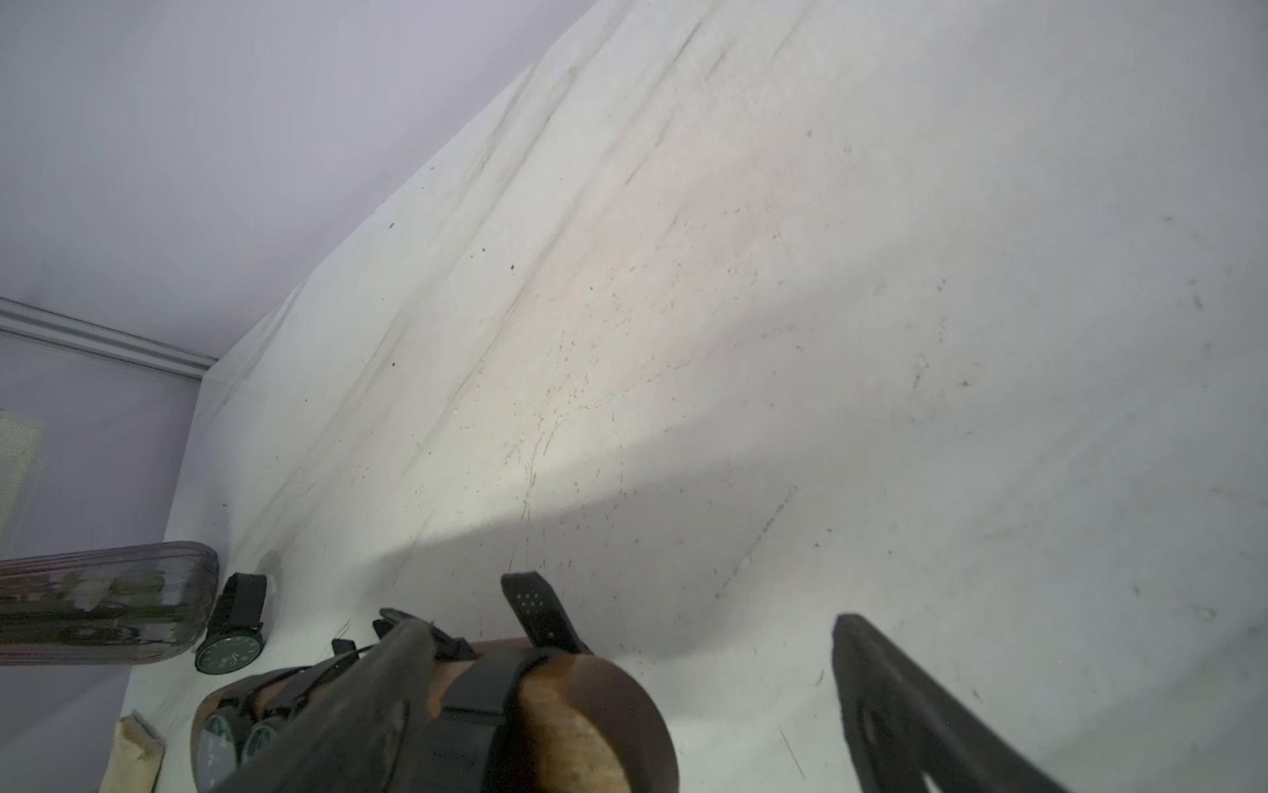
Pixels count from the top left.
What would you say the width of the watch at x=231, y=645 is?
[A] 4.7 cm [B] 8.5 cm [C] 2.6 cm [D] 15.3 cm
[A] 4.7 cm
